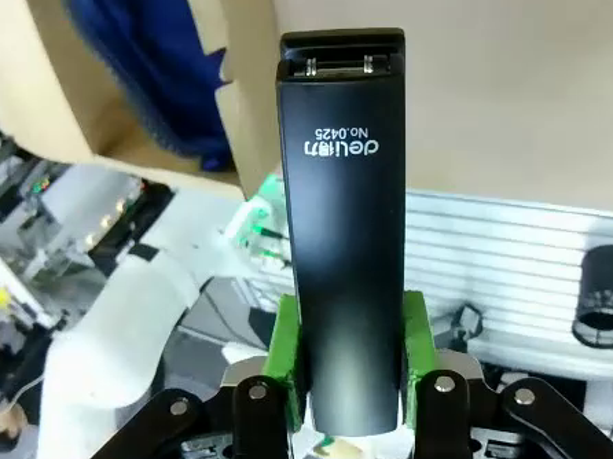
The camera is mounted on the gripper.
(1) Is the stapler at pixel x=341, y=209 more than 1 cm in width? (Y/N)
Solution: Y
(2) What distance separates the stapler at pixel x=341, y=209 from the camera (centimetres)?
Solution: 11.3 cm
